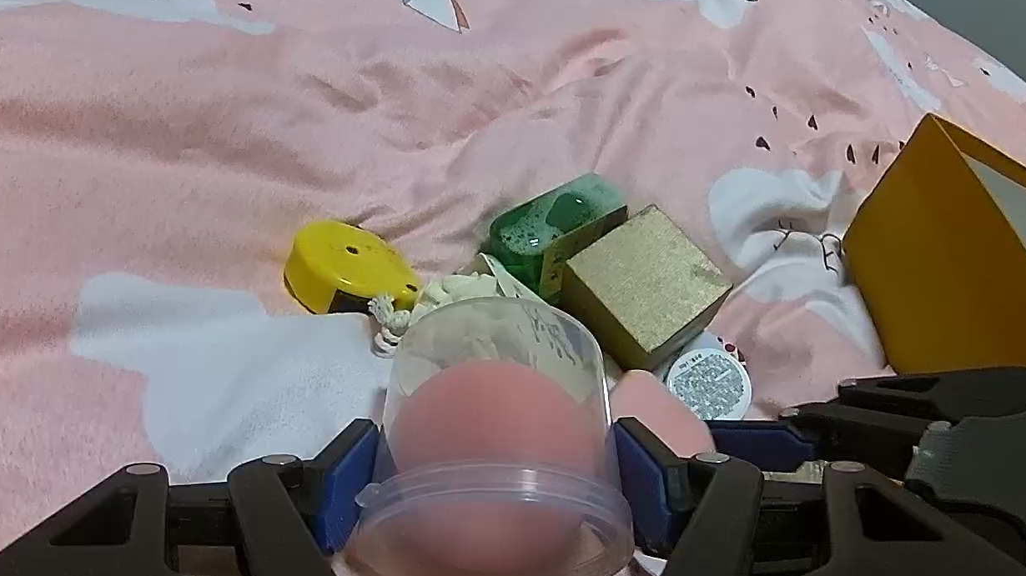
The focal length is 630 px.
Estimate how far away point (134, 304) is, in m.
0.161
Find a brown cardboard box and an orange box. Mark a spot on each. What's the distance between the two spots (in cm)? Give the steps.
Brown cardboard box: at (644, 287), depth ≈ 28.5 cm
Orange box: at (968, 257), depth ≈ 27.5 cm
Offset across the image ≈ 19.3 cm
Depth offset = 28.5 - 27.5 = 1.0 cm
Total distance = √(offset across the image² + depth offset²) = √(19.3² + 1.0²) = 19.3 cm
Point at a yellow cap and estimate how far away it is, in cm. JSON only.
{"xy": [338, 267], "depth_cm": 24.2}
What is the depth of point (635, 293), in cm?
28.3
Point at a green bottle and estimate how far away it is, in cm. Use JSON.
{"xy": [546, 230], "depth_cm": 29.6}
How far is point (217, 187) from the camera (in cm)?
23.0
